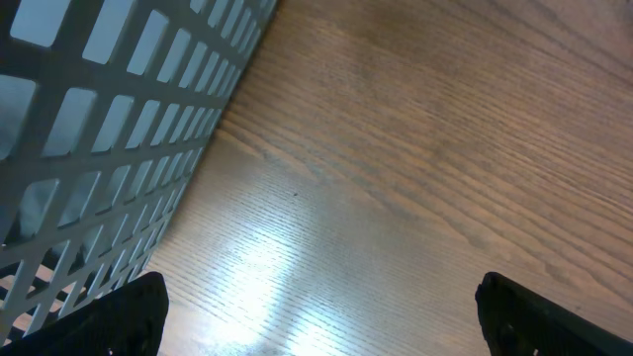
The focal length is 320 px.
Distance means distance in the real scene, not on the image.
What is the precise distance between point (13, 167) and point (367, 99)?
10.45 inches

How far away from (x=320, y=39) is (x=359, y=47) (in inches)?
1.50

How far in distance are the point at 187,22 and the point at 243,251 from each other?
23.6cm

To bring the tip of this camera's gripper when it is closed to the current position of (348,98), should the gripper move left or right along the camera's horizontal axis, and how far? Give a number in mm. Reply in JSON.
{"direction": "right", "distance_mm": 30}

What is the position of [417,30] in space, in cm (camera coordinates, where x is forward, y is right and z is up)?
(30.0, 9.3, 14.0)

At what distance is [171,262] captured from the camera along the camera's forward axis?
34.3 centimetres

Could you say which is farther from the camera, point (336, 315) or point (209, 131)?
point (336, 315)

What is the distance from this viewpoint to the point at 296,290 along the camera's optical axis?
33.6 cm

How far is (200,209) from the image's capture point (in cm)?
33.4

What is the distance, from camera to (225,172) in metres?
0.328

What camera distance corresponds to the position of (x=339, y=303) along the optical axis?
0.334 m

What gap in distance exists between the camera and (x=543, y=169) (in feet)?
1.002

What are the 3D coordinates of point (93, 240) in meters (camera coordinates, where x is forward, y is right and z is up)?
(0.170, -0.120, -0.033)

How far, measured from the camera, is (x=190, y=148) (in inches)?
9.94

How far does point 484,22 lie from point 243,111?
242 millimetres

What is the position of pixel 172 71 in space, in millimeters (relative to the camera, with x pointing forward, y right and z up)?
(166, -76, 56)

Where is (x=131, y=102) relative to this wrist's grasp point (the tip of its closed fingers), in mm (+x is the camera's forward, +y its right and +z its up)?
(47, -83, 68)

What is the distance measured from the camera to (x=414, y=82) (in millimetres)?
306

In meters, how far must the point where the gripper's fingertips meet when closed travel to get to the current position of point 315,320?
0.269

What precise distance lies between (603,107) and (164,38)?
36.7 cm

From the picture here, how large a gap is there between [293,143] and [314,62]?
0.081 metres

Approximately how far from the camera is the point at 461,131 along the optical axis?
30.7 centimetres

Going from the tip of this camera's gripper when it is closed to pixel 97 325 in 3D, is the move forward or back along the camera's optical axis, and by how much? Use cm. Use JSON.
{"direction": "back", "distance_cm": 2.4}

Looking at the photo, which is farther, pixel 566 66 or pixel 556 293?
pixel 556 293
